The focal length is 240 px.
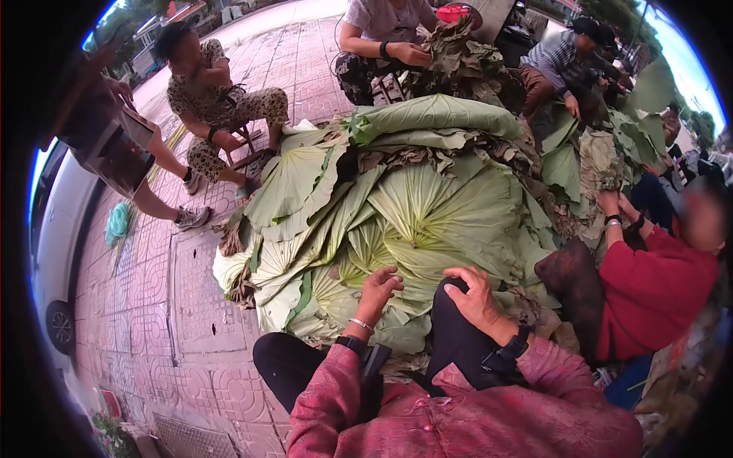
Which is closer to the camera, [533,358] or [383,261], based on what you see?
[533,358]

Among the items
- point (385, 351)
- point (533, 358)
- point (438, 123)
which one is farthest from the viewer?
point (438, 123)

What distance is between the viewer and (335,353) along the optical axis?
0.36 meters

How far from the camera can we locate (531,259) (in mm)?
744

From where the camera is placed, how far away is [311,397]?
29.2cm

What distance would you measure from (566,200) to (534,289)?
0.62 m

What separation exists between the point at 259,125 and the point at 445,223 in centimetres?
138.6

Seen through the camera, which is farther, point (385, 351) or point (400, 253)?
point (400, 253)

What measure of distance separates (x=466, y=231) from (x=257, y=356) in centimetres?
61.8

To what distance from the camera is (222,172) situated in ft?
2.78

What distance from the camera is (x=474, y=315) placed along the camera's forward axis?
35.9cm

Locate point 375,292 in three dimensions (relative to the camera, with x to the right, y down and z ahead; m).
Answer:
(-0.023, 0.107, 0.436)

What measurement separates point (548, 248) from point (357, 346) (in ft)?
3.22

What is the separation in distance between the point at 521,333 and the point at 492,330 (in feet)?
0.18

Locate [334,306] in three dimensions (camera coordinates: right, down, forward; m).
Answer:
(-0.166, 0.217, 0.688)

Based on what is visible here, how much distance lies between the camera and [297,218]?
744 mm

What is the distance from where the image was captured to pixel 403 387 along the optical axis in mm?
417

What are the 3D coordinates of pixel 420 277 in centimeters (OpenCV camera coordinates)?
(8.5, 10.7, 59.8)

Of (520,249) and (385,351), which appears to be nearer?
(385,351)

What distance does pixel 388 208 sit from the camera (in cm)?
67.2

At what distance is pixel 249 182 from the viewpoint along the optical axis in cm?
103.2

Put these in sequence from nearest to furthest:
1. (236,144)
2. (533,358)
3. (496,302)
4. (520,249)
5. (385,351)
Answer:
1. (533,358)
2. (385,351)
3. (496,302)
4. (520,249)
5. (236,144)

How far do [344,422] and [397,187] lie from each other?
2.049ft
